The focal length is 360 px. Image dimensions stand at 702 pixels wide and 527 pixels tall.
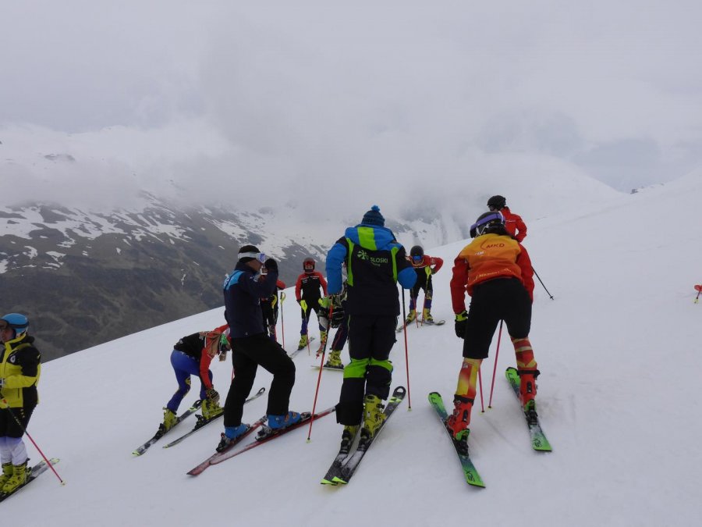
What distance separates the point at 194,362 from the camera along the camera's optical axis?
22.0 feet

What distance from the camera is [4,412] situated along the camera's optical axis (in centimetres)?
562

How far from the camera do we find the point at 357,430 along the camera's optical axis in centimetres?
435

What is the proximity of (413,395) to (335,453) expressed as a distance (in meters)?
1.71

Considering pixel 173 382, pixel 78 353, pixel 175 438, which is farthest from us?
pixel 78 353

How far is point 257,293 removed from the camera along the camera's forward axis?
5098mm

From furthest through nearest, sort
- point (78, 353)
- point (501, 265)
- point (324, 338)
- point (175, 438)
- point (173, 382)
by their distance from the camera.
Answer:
point (78, 353)
point (173, 382)
point (324, 338)
point (175, 438)
point (501, 265)

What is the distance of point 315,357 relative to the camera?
960cm

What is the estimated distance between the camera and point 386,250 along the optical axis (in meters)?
4.47

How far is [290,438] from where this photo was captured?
4953 millimetres

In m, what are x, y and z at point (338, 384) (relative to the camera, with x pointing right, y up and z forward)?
(-0.23, -2.34, 6.91)

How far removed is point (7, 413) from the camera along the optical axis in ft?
18.5

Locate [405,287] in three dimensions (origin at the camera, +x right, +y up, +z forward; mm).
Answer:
(688, -302, 4461)

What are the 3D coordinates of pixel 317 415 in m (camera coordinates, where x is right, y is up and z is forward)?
(-0.50, -2.28, 5.36)

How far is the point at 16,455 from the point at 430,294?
29.9 ft

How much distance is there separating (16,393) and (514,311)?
749 cm

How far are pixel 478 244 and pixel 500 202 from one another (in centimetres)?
276

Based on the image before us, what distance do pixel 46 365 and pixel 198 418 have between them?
15.9 metres

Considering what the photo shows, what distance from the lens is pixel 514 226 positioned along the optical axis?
24.0 ft

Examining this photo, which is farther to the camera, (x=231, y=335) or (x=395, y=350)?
(x=395, y=350)

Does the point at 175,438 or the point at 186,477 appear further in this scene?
the point at 175,438

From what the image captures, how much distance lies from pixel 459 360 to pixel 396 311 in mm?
2765

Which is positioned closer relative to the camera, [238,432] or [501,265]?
[501,265]
